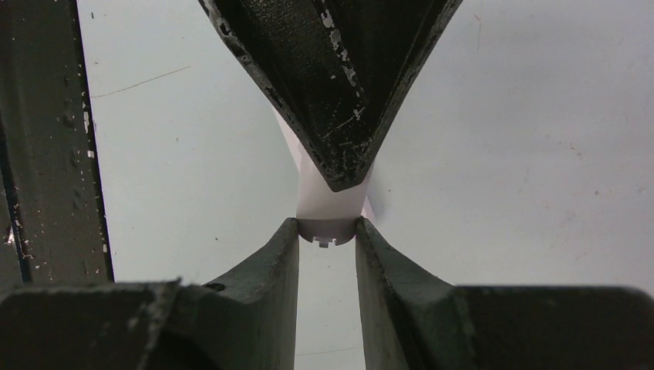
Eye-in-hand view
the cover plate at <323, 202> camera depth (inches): 5.2
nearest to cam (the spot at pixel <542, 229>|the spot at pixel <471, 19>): spot at pixel <471, 19>
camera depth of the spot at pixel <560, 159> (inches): 12.4
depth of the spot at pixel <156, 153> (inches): 10.2
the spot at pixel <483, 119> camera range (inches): 11.6
